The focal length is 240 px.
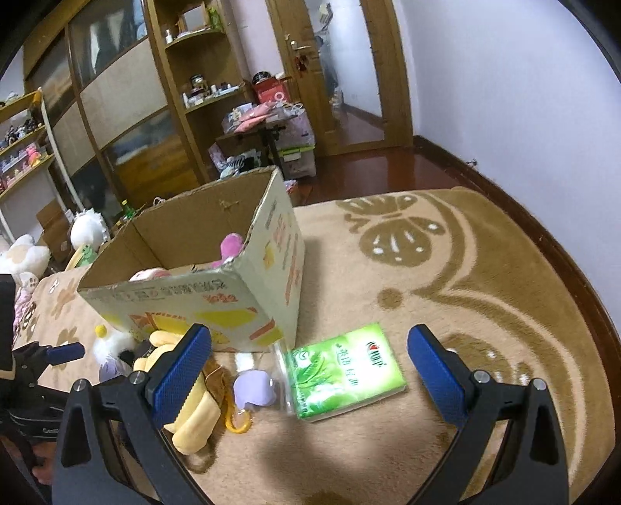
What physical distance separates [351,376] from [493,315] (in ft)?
0.50

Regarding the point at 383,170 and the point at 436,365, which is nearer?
the point at 436,365

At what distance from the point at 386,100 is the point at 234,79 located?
45.16 inches

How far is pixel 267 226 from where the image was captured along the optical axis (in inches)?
6.94

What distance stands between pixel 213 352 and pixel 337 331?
12.8cm

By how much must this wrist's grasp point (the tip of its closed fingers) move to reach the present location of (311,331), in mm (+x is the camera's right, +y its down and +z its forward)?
(1, 30, 81)

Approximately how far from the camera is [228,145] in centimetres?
135.1

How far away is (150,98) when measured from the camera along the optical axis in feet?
2.89

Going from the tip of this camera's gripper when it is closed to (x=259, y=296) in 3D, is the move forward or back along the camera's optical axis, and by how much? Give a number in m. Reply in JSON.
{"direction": "forward", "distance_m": 0.023}

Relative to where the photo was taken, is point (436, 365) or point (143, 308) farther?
point (143, 308)

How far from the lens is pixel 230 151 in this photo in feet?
4.52

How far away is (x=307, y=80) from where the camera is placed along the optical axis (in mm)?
1402

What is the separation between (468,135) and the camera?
3.442 ft

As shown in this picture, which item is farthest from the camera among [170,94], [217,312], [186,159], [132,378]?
[186,159]

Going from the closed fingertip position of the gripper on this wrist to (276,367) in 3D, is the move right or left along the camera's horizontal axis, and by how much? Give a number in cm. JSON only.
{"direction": "left", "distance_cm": 2.9}

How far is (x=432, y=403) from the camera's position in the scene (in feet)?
0.45

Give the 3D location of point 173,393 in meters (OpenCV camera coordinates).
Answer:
(-0.049, 0.049, 0.066)

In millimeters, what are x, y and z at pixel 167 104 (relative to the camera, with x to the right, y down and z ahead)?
(-770, -832, 929)

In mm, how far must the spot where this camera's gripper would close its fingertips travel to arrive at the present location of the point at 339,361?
44

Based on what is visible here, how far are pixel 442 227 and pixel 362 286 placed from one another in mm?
148

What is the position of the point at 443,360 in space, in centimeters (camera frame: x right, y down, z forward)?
(5.1, 3.9, 7.5)

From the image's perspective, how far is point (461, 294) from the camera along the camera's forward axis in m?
0.20

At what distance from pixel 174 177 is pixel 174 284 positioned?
4.877ft

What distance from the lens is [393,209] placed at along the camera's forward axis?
0.32 m

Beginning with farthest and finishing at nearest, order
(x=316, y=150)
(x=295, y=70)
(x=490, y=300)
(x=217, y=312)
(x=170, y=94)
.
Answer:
(x=316, y=150) → (x=295, y=70) → (x=170, y=94) → (x=490, y=300) → (x=217, y=312)

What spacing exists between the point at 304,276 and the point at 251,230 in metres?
0.13

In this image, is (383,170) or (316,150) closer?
(383,170)
